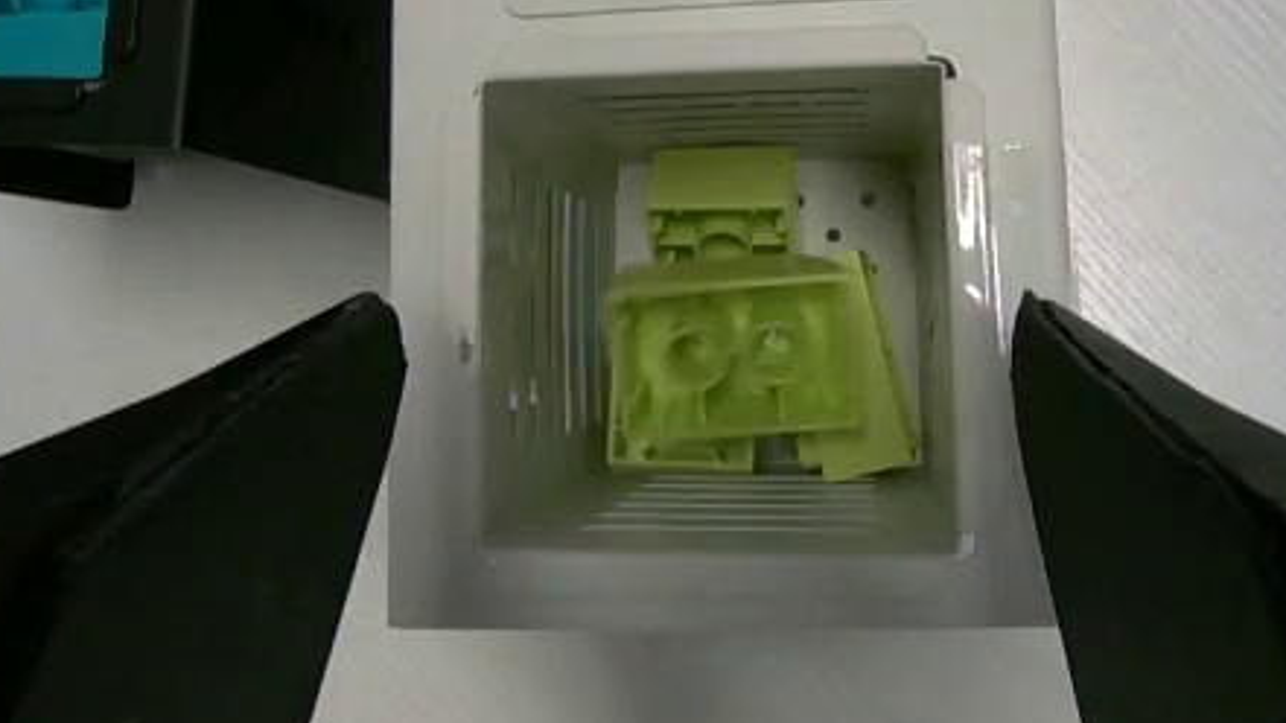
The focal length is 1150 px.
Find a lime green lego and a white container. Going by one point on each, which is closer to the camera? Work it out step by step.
Lime green lego: at (724, 202), depth ~ 24.9 cm
White container: at (905, 65), depth ~ 17.8 cm
Comparison: 17.8 < 24.9
Closer: white container
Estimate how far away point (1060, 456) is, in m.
0.128
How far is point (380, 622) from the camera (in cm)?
30.6
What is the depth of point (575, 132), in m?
0.224
